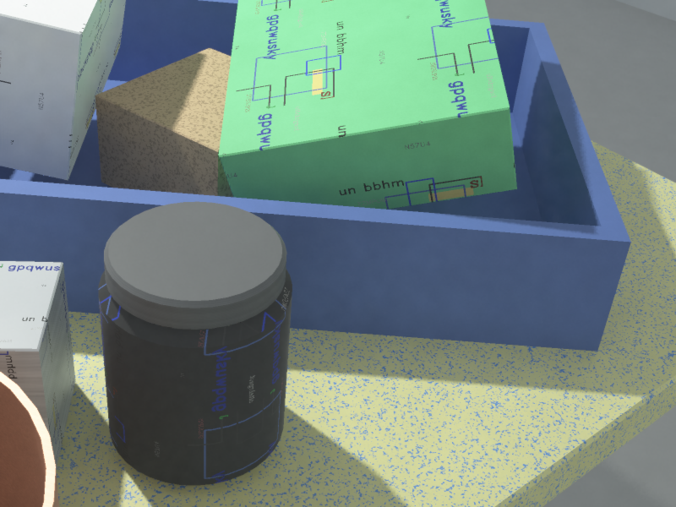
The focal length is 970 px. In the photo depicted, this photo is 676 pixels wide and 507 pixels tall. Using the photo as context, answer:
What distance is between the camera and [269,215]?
0.498 metres

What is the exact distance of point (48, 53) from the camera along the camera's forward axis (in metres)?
0.511

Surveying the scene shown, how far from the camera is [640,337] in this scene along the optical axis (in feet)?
1.833

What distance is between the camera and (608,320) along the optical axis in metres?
0.570

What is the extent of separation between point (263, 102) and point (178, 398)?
20.0 cm

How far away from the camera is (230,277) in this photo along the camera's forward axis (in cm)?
39.6

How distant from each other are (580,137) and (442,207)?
0.346 feet

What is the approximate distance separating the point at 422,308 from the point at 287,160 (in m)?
0.110

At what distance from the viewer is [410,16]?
1.884 ft

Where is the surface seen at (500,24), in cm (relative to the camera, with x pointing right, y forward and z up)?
(12.4, 73.9, 17.5)

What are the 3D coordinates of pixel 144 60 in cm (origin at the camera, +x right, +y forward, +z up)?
(-15.2, 76.0, 15.2)

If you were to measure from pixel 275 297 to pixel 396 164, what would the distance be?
141 millimetres

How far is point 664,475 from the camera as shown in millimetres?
1759

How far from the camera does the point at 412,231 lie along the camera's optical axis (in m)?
0.502

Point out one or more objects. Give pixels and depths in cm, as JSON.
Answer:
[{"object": "jar", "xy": [195, 340], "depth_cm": 39.0}, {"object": "box", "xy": [365, 103], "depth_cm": 52.0}]

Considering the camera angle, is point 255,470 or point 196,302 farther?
point 255,470

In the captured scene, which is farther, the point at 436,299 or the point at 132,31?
the point at 132,31

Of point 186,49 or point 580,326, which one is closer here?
point 580,326
